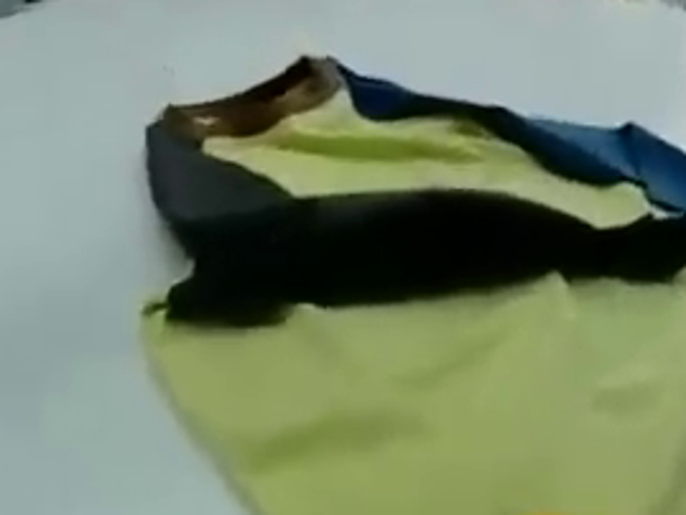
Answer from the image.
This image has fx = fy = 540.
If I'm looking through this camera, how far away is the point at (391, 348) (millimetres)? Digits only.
239
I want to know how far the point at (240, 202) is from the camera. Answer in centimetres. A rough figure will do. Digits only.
28
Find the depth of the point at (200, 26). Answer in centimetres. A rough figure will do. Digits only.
65
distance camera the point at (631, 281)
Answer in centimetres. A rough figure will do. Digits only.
28
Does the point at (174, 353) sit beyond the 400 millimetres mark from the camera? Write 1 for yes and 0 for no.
0
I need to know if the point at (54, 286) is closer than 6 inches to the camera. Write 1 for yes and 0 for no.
0
